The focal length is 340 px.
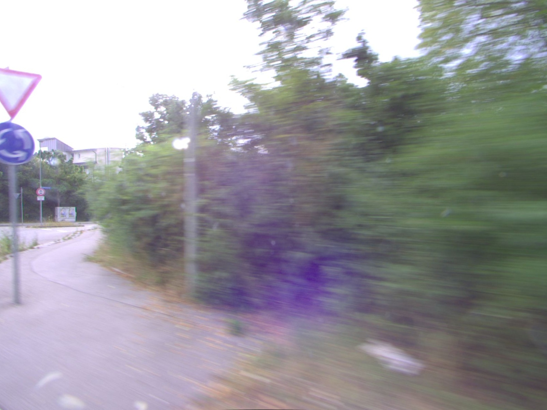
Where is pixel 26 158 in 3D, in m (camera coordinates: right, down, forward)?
(-3.63, -0.66, 4.82)

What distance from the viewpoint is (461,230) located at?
2348 millimetres

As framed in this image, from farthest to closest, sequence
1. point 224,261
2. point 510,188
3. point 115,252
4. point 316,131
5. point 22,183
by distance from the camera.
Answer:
1. point 22,183
2. point 115,252
3. point 316,131
4. point 224,261
5. point 510,188

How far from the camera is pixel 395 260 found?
11.7 feet

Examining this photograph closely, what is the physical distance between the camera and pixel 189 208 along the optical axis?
5.01 metres

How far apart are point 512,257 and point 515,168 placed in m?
0.58

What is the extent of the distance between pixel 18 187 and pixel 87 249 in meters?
31.5

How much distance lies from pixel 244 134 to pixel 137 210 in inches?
101

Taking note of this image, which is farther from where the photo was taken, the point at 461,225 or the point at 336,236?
the point at 336,236

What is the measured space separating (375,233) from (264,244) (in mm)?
2327

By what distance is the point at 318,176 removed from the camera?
457 cm

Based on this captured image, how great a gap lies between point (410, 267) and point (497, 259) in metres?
1.22

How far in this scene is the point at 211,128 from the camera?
209 inches

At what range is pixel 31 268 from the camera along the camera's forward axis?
291 inches

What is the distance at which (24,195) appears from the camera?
3537 cm

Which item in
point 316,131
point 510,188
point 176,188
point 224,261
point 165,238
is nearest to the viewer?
point 510,188

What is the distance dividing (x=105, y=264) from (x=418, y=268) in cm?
700

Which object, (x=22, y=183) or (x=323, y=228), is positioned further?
(x=22, y=183)

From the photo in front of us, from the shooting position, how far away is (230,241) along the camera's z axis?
4567 mm

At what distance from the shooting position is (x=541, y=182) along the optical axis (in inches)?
92.4

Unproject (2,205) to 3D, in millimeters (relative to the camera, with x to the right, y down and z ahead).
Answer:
(-27965, 73, 33677)

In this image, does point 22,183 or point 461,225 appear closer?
point 461,225

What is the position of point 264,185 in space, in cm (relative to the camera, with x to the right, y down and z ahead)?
(-13, -25, 459)
